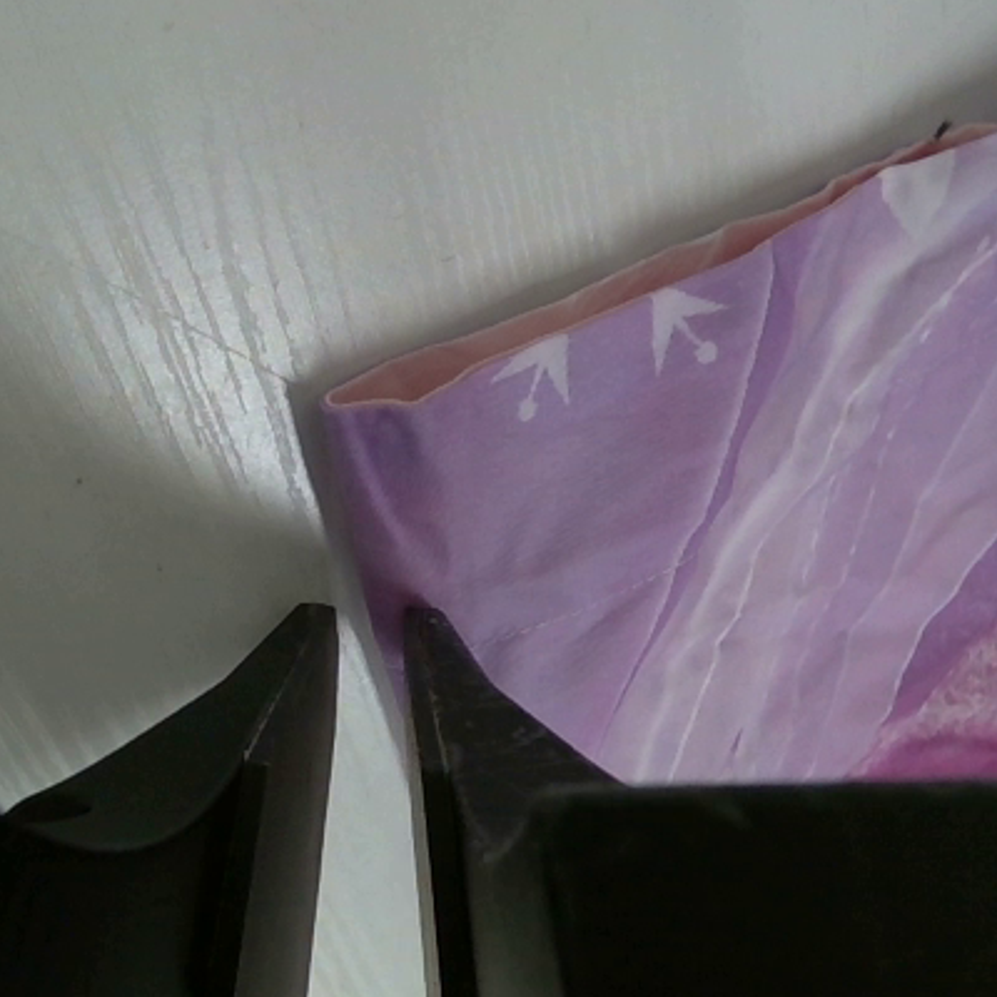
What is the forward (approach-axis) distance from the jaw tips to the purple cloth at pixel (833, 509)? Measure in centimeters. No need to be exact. Something like 4 centimeters.
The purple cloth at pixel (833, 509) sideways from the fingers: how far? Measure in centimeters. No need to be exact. Estimate: 9 centimeters right.
